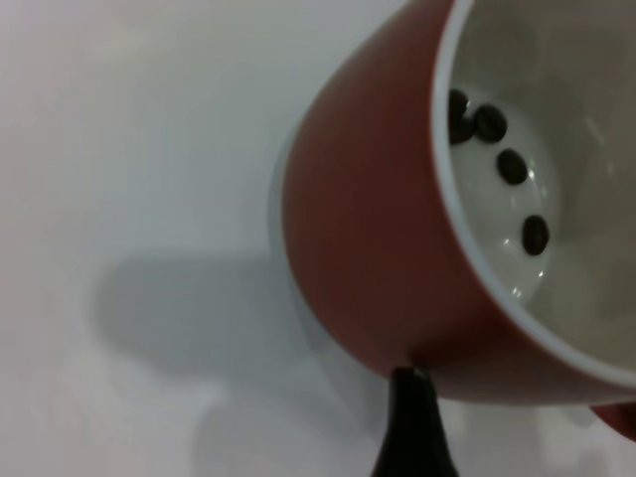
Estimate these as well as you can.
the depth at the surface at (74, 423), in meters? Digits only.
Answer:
0.161
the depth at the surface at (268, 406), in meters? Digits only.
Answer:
0.173
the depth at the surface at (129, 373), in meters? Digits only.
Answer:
0.166
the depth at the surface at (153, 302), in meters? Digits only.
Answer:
0.171
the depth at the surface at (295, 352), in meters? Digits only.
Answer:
0.176
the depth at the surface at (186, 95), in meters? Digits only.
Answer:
0.184
